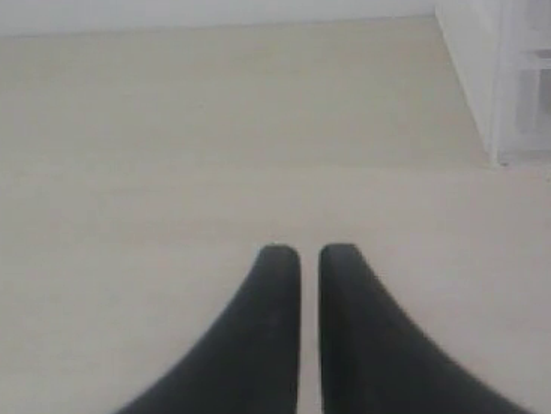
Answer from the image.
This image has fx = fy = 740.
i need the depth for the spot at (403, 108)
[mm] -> 526 mm.
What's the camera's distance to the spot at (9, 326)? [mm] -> 388 mm.
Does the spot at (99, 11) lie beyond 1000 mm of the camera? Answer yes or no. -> No.
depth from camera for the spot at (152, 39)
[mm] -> 660 mm.
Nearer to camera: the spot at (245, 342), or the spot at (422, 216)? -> The spot at (245, 342).
